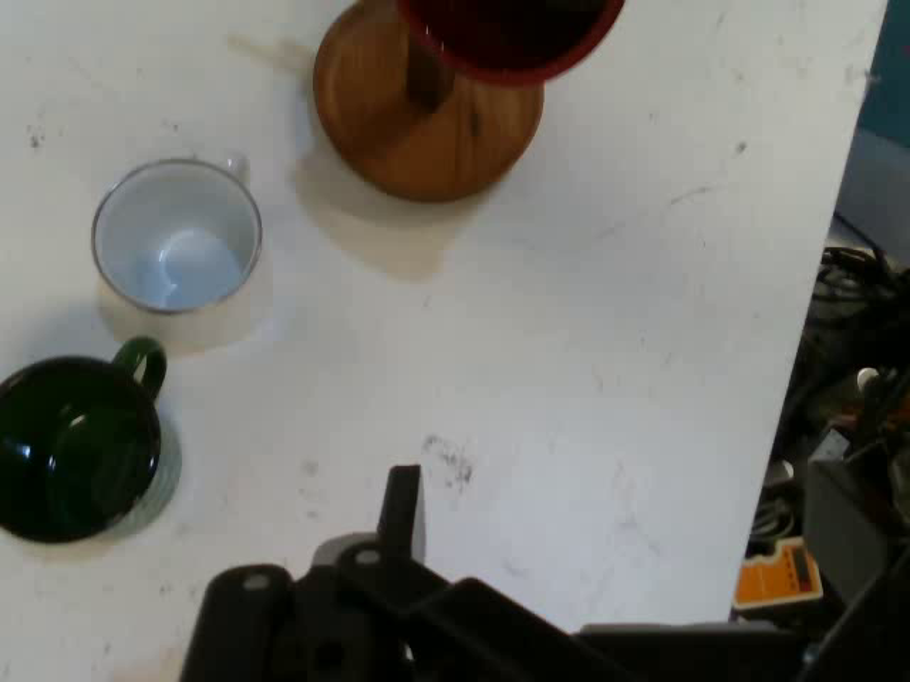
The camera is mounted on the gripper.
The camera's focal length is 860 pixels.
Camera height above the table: 50.9cm
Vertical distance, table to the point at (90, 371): 7.3cm
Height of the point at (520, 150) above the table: 1.5cm
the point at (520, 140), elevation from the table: 1.6cm
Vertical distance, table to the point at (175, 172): 7.1cm
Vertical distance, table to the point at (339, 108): 1.9cm
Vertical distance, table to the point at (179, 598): 0.0cm
